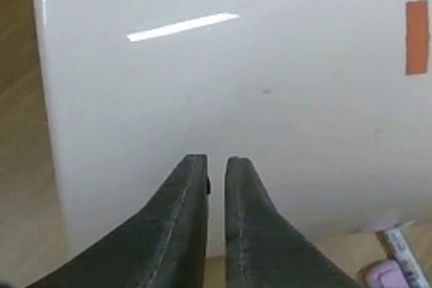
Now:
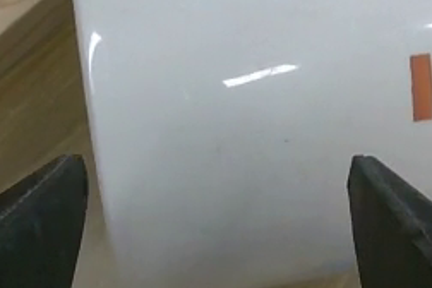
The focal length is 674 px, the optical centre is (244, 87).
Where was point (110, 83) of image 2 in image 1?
[67, 16]
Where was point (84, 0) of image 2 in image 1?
out of view
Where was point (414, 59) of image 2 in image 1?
[410, 5]
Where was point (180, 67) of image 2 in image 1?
[150, 2]
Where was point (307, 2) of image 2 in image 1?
out of view
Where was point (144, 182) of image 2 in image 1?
[104, 134]
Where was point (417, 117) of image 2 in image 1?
[410, 70]
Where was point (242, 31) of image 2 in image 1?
out of view
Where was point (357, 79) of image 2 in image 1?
[347, 25]
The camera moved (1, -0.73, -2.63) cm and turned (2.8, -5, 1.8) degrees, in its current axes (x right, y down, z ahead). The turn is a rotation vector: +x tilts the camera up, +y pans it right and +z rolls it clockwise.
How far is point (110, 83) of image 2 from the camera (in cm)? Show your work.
Match in image 1: (67, 16)
Lens distortion: small
With the camera's turn undone = (67, 16) rotated by (-2.8, 5, -1.8) degrees = (128, 55)
Disparity in y = 55 - 83 = -28 px
Pixels from centre = 55 - 87 = -32 px
Depth = (focal length · move down - pixels from centre · move ahead) / disparity = (674 · (-0.73) - (-32) · (-2.63)) / (-28) = (-492.02 - 84.16) / (-28) = -576.18 / (-28) = 20.6 cm
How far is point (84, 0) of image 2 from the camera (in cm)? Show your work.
Match in image 1: out of view, so can't triangulate
Estimated depth ≈ 20.7 cm
